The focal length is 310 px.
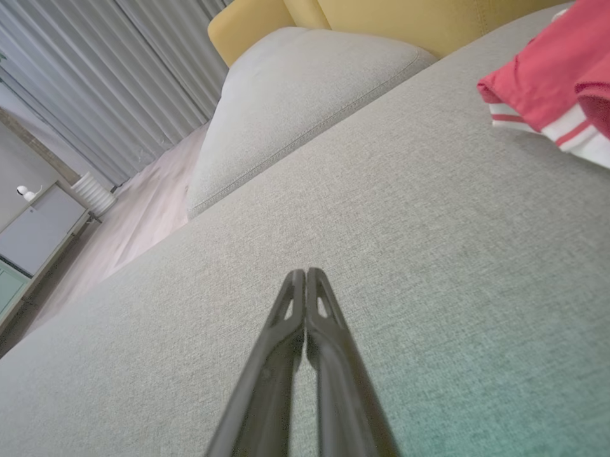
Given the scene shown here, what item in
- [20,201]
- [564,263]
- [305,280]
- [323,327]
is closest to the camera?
[323,327]

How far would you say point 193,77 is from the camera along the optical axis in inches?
131.14

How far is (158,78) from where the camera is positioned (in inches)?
129.58

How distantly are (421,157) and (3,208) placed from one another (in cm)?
327.0

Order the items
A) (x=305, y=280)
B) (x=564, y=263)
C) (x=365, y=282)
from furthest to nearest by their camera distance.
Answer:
(x=365, y=282) → (x=564, y=263) → (x=305, y=280)

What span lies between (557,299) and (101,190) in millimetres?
3649

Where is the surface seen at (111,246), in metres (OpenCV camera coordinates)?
(-1.309, 0.122, 2.081)

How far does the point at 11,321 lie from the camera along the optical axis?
1.977 m

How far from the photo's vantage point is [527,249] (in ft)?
0.472

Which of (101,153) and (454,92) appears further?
(101,153)

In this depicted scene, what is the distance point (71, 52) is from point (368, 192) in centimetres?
399.5

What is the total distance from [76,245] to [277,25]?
252.4 cm

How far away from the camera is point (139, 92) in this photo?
10.929 ft

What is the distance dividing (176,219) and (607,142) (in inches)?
70.15

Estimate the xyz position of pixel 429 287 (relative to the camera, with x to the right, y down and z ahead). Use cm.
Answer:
(6.2, 3.0, 15.4)

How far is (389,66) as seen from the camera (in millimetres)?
542

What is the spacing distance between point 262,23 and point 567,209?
2749 mm

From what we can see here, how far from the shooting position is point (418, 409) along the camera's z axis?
4.77 inches

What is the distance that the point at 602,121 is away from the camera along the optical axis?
0.134 metres

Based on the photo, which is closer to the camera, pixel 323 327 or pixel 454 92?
pixel 323 327

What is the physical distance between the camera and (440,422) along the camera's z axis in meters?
0.115

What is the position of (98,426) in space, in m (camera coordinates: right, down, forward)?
(-0.149, 0.142, 0.207)

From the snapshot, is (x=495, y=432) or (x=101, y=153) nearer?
(x=495, y=432)
